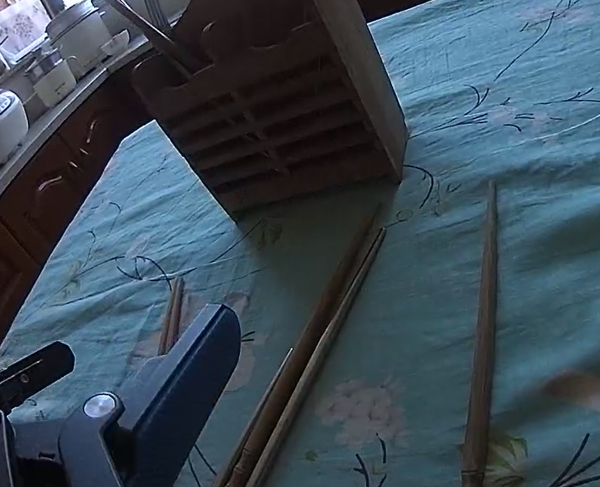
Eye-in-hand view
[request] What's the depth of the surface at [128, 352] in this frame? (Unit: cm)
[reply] Around 31.3 cm
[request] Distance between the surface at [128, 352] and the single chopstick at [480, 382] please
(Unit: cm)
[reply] Around 24.3 cm
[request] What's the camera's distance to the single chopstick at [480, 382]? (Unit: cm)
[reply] Around 17.1 cm
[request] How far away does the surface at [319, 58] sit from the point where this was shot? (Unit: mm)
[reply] Around 240 mm
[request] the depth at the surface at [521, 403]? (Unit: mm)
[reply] Around 155 mm
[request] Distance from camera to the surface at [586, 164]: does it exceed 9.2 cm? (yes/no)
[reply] Yes
